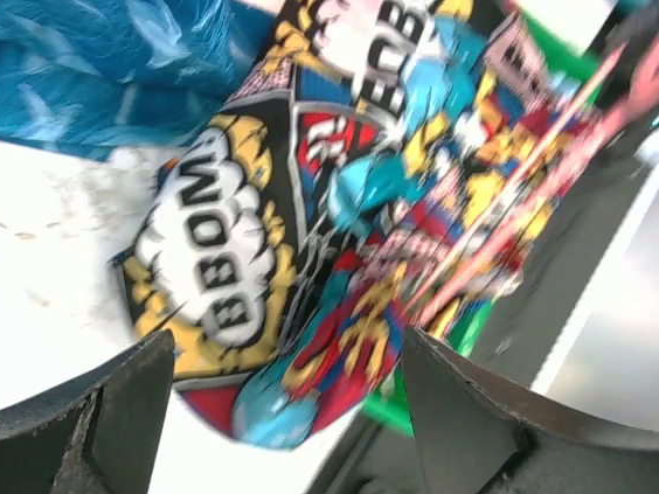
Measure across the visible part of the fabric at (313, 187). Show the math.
Physical size ≈ 16.8 cm
Endpoints: (210, 121), (432, 264)
Size in pixels = √((432 − 210)² + (264 − 121)²) = 264 px
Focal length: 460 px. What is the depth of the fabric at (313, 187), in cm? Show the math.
Depth = focal length × physical size ÷ size in pixels = 460 × 16.8 ÷ 264 = 29.3 cm
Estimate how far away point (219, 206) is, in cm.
27.2
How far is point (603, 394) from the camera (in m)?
0.474
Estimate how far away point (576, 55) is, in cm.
40.9
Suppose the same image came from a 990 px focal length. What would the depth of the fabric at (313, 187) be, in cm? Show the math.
Depth = focal length × physical size ÷ size in pixels = 990 × 16.8 ÷ 264 = 63.0 cm
